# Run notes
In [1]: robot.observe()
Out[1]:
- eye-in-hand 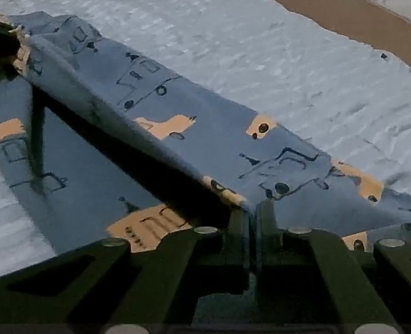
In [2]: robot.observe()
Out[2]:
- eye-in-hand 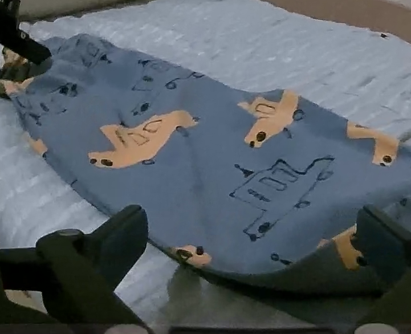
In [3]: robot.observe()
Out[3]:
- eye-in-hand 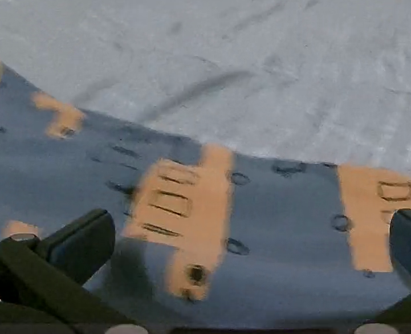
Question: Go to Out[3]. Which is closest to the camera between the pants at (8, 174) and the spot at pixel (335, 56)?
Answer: pants at (8, 174)

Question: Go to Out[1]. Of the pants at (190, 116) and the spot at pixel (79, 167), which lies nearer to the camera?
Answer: spot at pixel (79, 167)

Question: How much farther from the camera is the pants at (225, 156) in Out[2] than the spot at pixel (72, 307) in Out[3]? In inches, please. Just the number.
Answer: 6.5

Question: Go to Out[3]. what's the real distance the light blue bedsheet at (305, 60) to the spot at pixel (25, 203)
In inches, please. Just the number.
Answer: 9.5

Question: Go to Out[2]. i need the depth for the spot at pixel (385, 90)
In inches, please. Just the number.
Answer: 17.6

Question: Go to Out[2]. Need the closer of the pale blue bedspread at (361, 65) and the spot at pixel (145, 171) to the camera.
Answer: spot at pixel (145, 171)

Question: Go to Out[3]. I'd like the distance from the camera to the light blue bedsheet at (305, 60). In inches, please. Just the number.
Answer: 13.0

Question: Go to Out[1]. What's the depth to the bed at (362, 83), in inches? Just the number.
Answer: 19.9

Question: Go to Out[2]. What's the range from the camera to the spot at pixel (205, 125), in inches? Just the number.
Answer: 10.2

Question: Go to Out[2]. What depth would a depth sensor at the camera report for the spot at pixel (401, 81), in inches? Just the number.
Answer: 18.5

